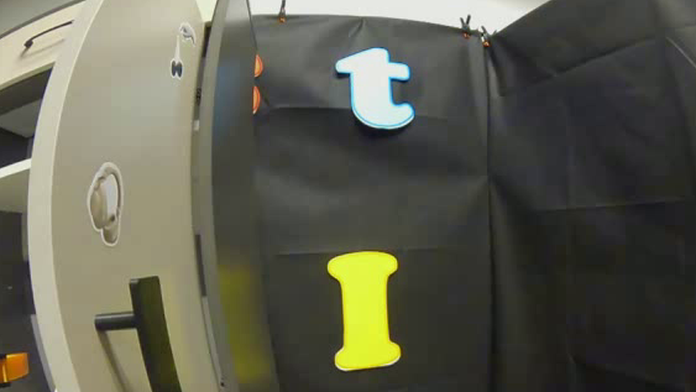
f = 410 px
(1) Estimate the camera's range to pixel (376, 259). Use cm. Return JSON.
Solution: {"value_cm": 101.7}
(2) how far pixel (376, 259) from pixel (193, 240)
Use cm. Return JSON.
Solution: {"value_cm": 67.3}
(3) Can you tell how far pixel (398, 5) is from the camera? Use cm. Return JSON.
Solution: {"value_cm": 124.6}
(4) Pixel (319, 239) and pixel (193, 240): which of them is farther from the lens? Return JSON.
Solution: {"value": "pixel (319, 239)"}
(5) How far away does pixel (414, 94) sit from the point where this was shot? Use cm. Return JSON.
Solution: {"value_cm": 114.6}
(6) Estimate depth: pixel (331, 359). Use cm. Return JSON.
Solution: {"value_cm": 93.7}
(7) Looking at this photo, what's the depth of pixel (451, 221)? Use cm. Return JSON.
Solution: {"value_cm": 108.8}
